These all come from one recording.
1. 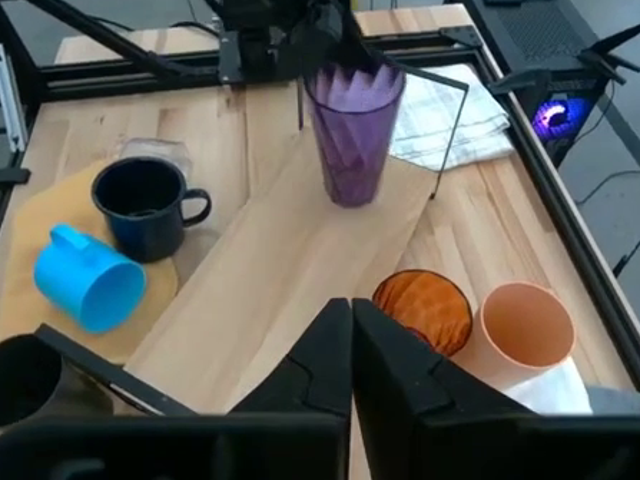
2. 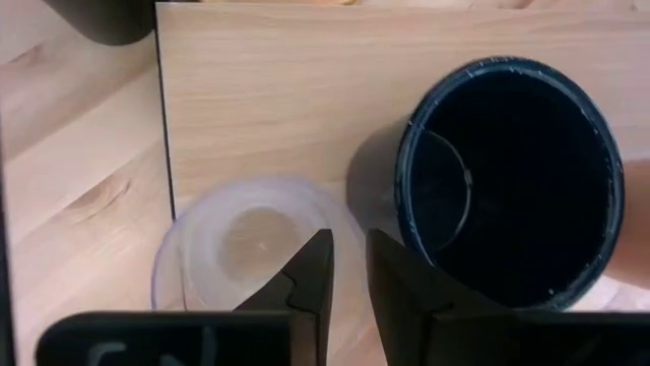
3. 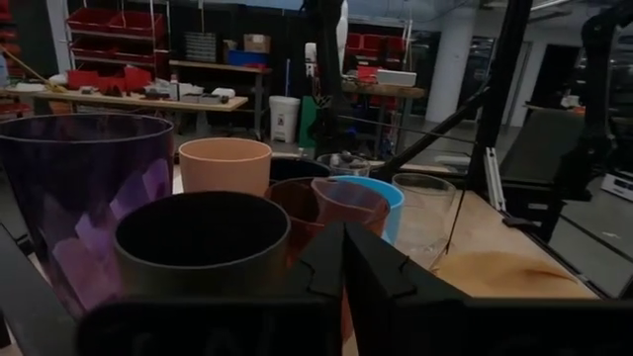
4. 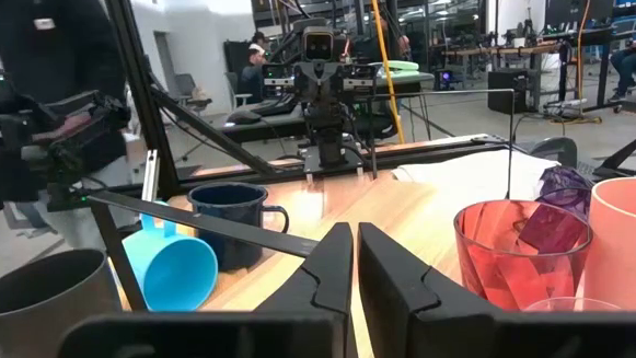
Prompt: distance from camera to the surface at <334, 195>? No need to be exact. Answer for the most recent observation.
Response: about 653 mm

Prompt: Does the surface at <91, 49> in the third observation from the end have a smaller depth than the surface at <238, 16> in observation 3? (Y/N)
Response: Y

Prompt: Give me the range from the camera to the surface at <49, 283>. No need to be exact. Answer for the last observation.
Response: about 272 mm

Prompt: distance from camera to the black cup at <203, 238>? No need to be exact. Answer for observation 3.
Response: about 185 mm

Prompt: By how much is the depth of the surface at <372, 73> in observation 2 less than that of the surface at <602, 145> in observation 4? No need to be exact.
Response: 2921 mm

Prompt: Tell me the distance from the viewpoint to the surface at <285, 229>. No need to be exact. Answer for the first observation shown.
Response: about 545 mm

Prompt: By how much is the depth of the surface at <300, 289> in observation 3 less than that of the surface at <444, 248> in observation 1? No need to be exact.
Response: 522 mm

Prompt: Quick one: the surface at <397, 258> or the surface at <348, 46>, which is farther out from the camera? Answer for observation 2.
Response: the surface at <348, 46>

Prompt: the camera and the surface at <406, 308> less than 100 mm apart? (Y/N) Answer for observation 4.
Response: Y

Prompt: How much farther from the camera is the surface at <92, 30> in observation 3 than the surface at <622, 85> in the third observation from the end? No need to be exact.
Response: 4359 mm

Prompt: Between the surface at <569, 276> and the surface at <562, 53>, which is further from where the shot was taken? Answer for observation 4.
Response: the surface at <562, 53>

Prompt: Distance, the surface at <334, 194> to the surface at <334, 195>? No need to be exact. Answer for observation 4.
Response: about 6 mm

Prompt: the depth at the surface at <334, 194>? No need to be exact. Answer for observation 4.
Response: about 659 mm

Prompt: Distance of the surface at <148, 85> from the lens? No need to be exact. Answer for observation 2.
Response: about 222 mm

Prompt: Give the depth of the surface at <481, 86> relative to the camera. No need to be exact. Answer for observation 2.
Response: about 134 mm

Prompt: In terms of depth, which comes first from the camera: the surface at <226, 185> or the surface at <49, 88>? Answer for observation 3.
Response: the surface at <226, 185>

